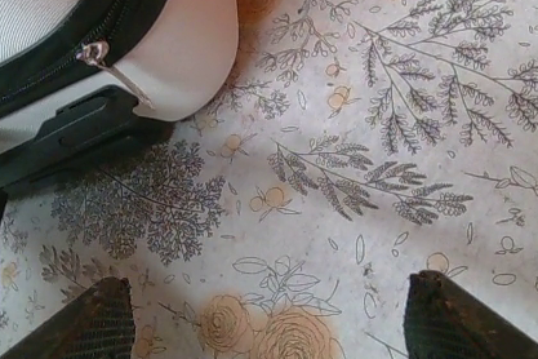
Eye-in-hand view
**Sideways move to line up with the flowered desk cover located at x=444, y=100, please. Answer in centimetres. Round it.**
8 centimeters right, more or less.

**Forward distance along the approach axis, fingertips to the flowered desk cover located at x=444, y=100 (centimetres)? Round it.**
15 centimeters forward.

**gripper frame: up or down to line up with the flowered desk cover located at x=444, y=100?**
Move down.

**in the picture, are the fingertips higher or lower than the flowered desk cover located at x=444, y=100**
The fingertips are lower in the picture.

